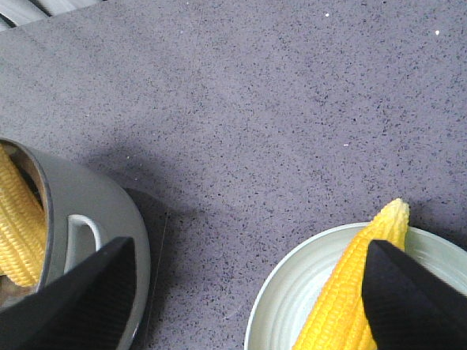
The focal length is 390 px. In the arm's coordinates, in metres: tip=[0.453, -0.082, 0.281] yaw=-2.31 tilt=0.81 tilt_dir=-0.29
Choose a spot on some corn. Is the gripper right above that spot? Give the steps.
Corn: at (334, 341)
Going straight down, the gripper lands at: (351, 293)
Offset right in the picture ~ -0.013 m
Offset up in the picture ~ -0.031 m
Picture right, in the arm's axes = (cos(yaw), sin(yaw)) = (cos(-2.31), sin(-2.31)) = (-0.674, -0.739)
Picture up, in the arm's axes = (-sin(yaw), cos(yaw)) = (0.739, -0.674)
Move = offset right * picture right + offset up * picture up = -0.013 * (-0.674, -0.739) + (-0.031) * (0.739, -0.674) = (-0.014, 0.031) m
New position = tip + move = (0.453, -0.082) + (-0.014, 0.031) = (0.439, -0.051) m
Distance to move = sqrt((-0.014)**2 + 0.031**2) = 0.034 m
Lined up (within 0.02 m)? 0.034 >= 0.02, so no
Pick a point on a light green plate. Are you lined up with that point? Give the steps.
Light green plate: at (288, 294)
Going straight down, the gripper lands at: (351, 293)
Offset right in the picture ~ -0.056 m
Offset up in the picture ~ 0.000 m
Picture right, in the arm's axes = (cos(yaw), sin(yaw)) = (cos(-2.31), sin(-2.31)) = (-0.674, -0.739)
Picture up, in the arm's axes = (-sin(yaw), cos(yaw)) = (0.739, -0.674)
Move = offset right * picture right + offset up * picture up = -0.056 * (-0.674, -0.739) + 0.000 * (0.739, -0.674) = (0.038, 0.041) m
New position = tip + move = (0.453, -0.082) + (0.038, 0.041) = (0.491, -0.041) m
Distance to move = sqrt(0.038**2 + 0.041**2) = 0.056 m
Lined up (within 0.02 m)? 0.056 >= 0.02, so no
